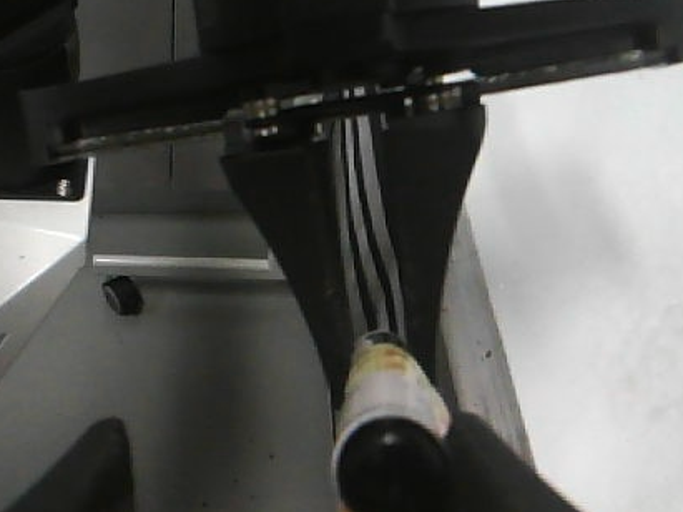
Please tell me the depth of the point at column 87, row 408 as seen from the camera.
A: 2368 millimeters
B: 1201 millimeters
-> B
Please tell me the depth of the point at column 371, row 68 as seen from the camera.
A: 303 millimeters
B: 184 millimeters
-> B
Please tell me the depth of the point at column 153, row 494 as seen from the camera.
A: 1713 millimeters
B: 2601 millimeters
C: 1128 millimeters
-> C
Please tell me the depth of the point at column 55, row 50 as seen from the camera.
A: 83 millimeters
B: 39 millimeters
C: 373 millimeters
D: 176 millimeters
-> C
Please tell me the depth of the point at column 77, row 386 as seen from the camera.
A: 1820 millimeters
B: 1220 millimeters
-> B
